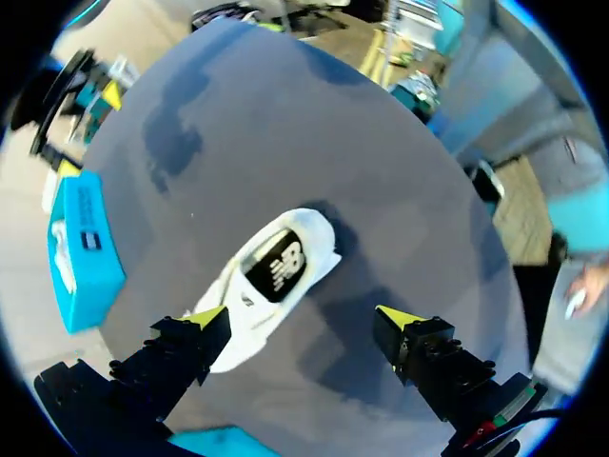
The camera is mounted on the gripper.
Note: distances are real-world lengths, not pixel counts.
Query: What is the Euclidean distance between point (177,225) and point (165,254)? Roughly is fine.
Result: 6cm
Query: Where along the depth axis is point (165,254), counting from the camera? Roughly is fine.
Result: 30cm
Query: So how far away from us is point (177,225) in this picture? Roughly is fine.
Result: 30cm
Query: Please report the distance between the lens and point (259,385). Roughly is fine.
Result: 26cm
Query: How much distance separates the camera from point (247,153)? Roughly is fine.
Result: 29cm
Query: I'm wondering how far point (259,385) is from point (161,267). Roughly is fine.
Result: 27cm
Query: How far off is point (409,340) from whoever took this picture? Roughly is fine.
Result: 6cm
